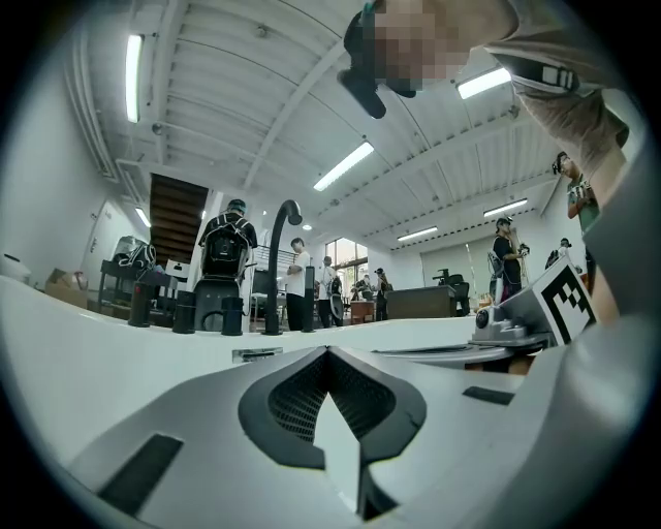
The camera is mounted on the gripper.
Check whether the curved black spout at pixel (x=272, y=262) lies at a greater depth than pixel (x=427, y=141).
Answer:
Nope.
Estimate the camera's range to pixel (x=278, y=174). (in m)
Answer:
In camera coordinates, pixel (x=278, y=174) has a depth of 2.567 m.
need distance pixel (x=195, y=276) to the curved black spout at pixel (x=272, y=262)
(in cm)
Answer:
The direct distance between pixel (x=195, y=276) and the curved black spout at pixel (x=272, y=262) works out to 288.5 cm.
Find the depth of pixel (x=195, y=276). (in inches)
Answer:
The z-distance from the camera to pixel (x=195, y=276) is 88.0 in.
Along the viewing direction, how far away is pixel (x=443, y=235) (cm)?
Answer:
The range from the camera to pixel (x=443, y=235) is 458.0 cm.
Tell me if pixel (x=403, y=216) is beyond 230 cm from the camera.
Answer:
Yep.
